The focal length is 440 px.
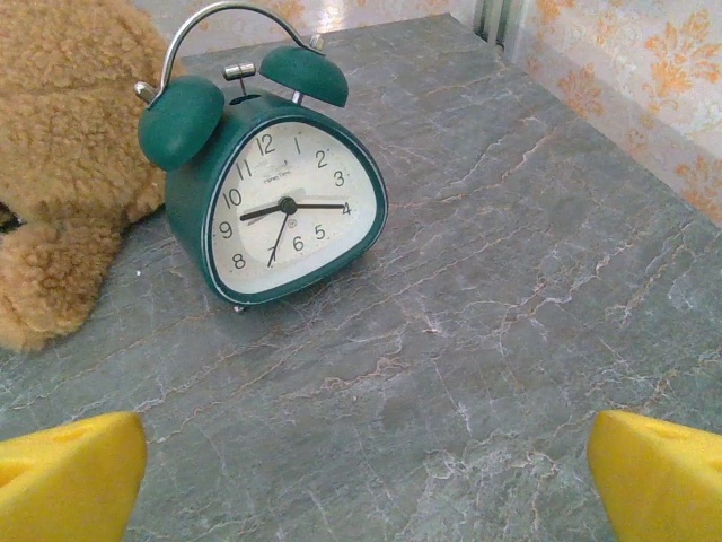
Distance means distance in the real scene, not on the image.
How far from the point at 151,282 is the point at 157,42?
0.384 feet

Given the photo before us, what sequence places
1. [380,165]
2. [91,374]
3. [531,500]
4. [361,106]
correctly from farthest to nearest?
1. [361,106]
2. [380,165]
3. [91,374]
4. [531,500]

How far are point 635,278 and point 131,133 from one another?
24.8 cm

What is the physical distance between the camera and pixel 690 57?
0.28m

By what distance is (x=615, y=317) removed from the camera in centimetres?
19.7

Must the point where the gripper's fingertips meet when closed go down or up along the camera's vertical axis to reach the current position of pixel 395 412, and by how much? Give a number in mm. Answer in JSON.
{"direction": "down", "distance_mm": 21}

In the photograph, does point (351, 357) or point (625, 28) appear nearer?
point (351, 357)

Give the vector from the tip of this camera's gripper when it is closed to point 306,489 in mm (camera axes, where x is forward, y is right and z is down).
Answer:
(60, -21, 42)

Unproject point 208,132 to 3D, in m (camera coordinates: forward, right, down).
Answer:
(0.151, -0.054, -0.046)

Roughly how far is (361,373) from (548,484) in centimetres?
7.9

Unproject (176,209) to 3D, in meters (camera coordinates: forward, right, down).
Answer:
(0.171, -0.073, -0.022)

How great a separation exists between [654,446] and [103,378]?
19.3 centimetres

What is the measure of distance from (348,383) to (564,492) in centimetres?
8.7

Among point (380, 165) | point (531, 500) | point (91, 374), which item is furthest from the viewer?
point (380, 165)

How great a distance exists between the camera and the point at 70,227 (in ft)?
0.68

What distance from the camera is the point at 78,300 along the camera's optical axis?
196mm

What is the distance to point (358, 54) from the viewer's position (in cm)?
38.2

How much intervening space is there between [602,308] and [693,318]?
3.9 centimetres

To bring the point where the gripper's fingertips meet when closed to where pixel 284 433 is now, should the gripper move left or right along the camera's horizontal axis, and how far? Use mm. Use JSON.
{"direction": "left", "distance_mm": 31}

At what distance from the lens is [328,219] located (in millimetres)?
192

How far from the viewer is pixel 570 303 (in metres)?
0.20

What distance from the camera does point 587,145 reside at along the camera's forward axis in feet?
0.93

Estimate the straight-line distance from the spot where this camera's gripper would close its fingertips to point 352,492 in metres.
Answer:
0.07

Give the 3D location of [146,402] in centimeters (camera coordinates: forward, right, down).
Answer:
(17.6, -8.8, 5.4)

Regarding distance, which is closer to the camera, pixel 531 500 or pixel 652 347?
pixel 531 500

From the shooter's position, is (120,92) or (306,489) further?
(120,92)

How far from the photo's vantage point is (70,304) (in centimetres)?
19.1
